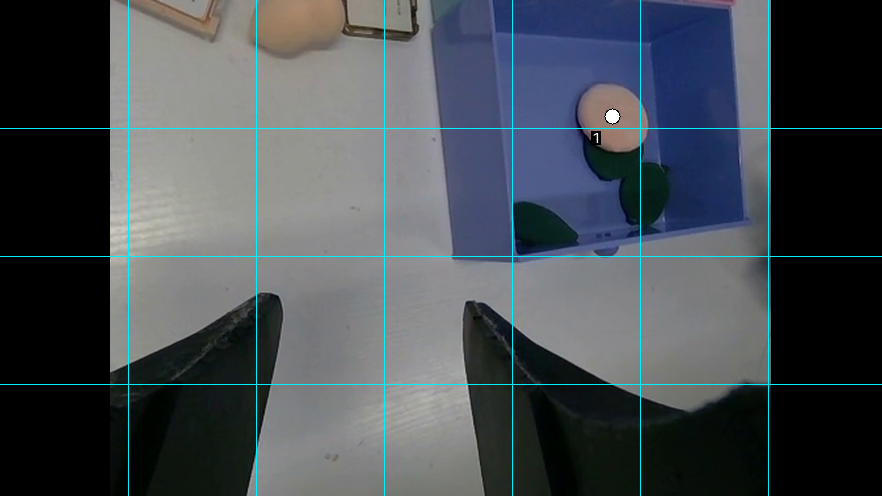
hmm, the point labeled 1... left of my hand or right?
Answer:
right
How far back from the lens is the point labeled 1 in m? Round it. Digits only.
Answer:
0.40
